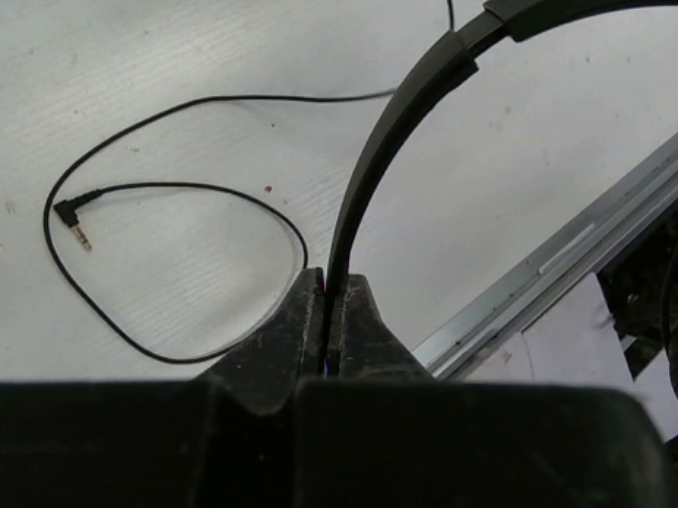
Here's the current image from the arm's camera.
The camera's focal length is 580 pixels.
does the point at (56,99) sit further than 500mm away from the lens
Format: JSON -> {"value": false}
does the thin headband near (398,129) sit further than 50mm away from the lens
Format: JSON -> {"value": true}
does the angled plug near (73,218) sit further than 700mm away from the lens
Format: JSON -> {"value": false}
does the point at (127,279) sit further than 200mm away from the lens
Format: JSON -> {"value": true}
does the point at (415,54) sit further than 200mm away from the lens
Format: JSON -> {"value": true}
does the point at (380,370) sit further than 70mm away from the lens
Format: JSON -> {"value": true}
